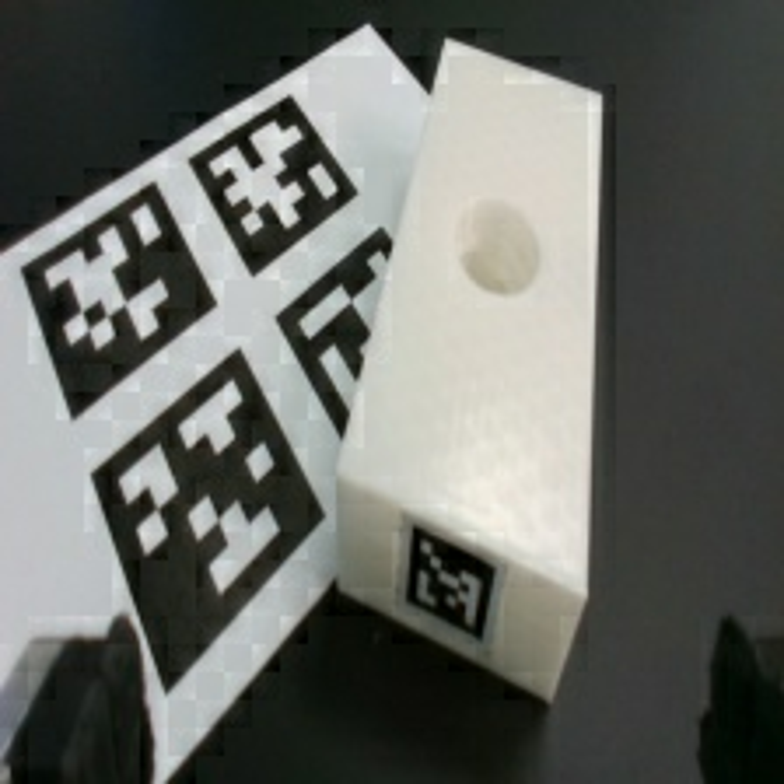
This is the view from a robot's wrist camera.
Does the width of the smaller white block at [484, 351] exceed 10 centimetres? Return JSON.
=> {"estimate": false}
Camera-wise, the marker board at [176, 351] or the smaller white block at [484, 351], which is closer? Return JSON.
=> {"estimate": "smaller white block"}
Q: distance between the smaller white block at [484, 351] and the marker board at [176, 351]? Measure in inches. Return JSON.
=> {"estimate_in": 4.0}
